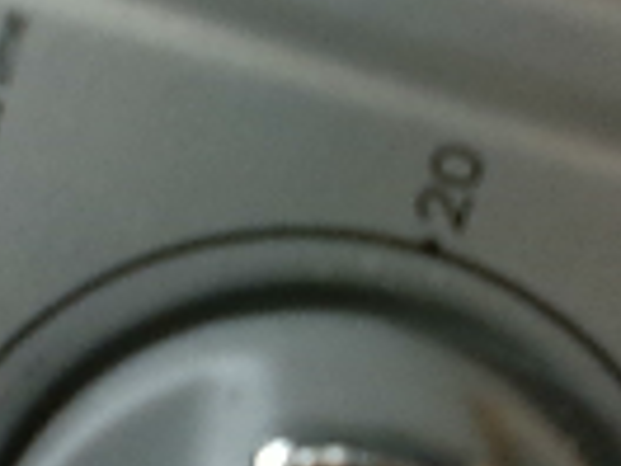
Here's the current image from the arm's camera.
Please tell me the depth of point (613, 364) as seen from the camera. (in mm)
It's about 74 millimeters away.
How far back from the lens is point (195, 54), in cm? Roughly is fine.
It's 7 centimeters away.
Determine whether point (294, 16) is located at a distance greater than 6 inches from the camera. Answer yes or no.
no
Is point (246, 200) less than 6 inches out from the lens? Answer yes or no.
yes
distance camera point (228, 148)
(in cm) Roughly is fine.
Looks like 7 centimeters.
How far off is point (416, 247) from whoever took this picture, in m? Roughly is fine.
Around 0.07 meters.
